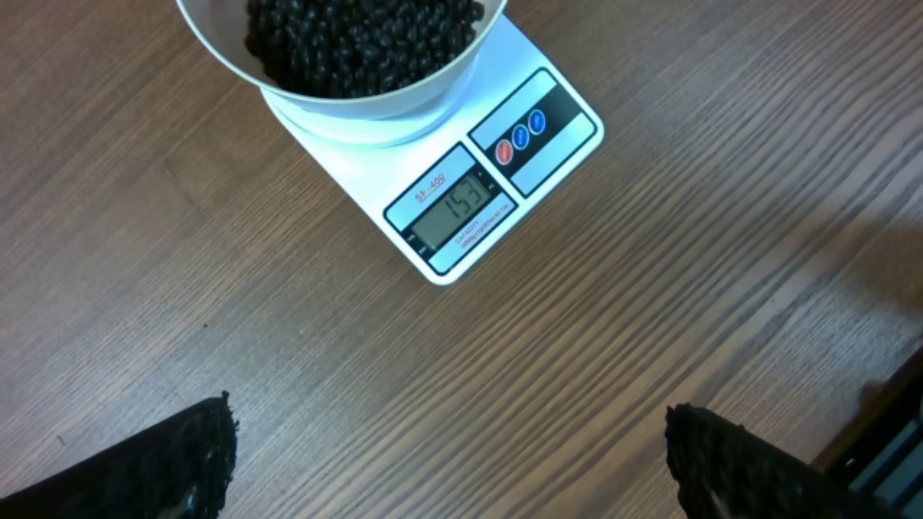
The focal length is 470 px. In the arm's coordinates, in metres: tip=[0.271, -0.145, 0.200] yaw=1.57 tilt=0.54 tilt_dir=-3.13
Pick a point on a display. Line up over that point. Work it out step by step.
Display: at (466, 199)
Going straight down, the gripper lands at: (464, 340)
Offset right in the picture ~ 0.001 m
Offset up in the picture ~ 0.089 m
Picture right, in the arm's axes = (cos(yaw), sin(yaw)) = (cos(1.57), sin(1.57)) = (0.001, 1.000)
Picture up, in the arm's axes = (-sin(yaw), cos(yaw)) = (-1.000, 0.001)
Move = offset right * picture right + offset up * picture up = 0.001 * (0.001, 1.000) + 0.089 * (-1.000, 0.001) = (-0.089, 0.001) m
New position = tip + move = (0.271, -0.145) + (-0.089, 0.001) = (0.182, -0.144) m
Distance to move = sqrt((-0.089)**2 + 0.001**2) = 0.089 m
Already lined up (within 0.02 m)? 0.089 >= 0.02, so no
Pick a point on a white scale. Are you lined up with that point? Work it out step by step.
White scale: at (447, 170)
Going straight down, the gripper lands at: (464, 340)
Offset right in the picture ~ -0.011 m
Offset up in the picture ~ 0.106 m
Picture right, in the arm's axes = (cos(yaw), sin(yaw)) = (cos(1.57), sin(1.57)) = (0.001, 1.000)
Picture up, in the arm's axes = (-sin(yaw), cos(yaw)) = (-1.000, 0.001)
Move = offset right * picture right + offset up * picture up = -0.011 * (0.001, 1.000) + 0.106 * (-1.000, 0.001) = (-0.106, -0.011) m
New position = tip + move = (0.271, -0.145) + (-0.106, -0.011) = (0.165, -0.156) m
Distance to move = sqrt((-0.106)**2 + (-0.011)**2) = 0.107 m
Lined up (within 0.02 m)? 0.107 >= 0.02, so no
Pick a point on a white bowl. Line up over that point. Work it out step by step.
White bowl: at (217, 23)
Going straight down, the gripper lands at: (464, 340)
Offset right in the picture ~ -0.127 m
Offset up in the picture ~ 0.164 m
Picture right, in the arm's axes = (cos(yaw), sin(yaw)) = (cos(1.57), sin(1.57)) = (0.001, 1.000)
Picture up, in the arm's axes = (-sin(yaw), cos(yaw)) = (-1.000, 0.001)
Move = offset right * picture right + offset up * picture up = -0.127 * (0.001, 1.000) + 0.164 * (-1.000, 0.001) = (-0.164, -0.127) m
New position = tip + move = (0.271, -0.145) + (-0.164, -0.127) = (0.107, -0.272) m
Distance to move = sqrt((-0.164)**2 + (-0.127)**2) = 0.207 m
Already lined up (within 0.02 m)? 0.207 >= 0.02, so no
